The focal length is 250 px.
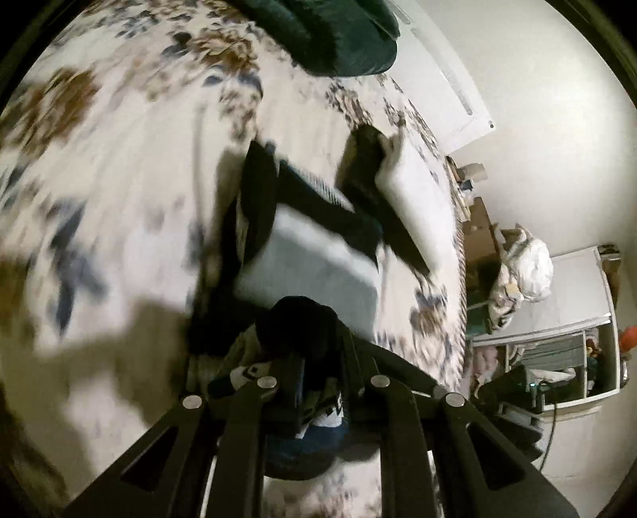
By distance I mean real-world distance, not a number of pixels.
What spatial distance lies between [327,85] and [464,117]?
4.446ft

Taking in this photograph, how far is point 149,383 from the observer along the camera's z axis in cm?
14.4

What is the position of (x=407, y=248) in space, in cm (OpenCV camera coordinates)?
(18.3, -4.0, 47.2)

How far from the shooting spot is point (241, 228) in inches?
8.22

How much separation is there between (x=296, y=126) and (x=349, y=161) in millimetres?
132

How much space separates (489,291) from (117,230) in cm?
223.2

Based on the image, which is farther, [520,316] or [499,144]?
[520,316]

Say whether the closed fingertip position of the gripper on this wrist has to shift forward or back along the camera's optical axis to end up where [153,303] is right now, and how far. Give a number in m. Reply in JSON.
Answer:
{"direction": "forward", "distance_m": 0.032}

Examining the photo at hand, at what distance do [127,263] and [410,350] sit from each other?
0.47 meters

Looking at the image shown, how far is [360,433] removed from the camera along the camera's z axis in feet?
0.21

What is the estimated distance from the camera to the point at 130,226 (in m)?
0.16

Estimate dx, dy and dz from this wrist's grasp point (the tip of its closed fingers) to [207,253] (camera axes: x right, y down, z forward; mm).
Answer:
(-102, -48, 78)

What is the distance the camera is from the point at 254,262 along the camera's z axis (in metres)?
0.19

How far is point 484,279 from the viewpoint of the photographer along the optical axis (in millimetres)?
1797

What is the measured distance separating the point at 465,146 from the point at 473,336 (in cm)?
177.5

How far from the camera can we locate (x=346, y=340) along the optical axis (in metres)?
0.10

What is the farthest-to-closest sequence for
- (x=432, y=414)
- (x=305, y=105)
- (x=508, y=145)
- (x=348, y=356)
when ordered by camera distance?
1. (x=508, y=145)
2. (x=305, y=105)
3. (x=348, y=356)
4. (x=432, y=414)

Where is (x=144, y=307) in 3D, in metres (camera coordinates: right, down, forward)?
(-0.138, 0.031, 0.156)

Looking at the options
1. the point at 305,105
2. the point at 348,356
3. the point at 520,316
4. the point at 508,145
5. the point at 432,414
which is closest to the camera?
the point at 432,414

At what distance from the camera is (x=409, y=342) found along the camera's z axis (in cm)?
43.5

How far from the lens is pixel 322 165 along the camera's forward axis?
37.3cm

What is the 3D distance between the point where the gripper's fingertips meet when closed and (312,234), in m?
0.18

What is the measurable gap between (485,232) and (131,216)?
2.07 meters

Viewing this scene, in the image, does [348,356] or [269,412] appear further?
[348,356]

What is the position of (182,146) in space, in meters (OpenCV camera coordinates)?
(-0.141, -0.127, 0.203)

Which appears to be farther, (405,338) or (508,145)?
(508,145)

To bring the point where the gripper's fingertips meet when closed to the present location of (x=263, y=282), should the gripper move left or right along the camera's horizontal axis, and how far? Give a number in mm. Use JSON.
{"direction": "left", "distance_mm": 43}
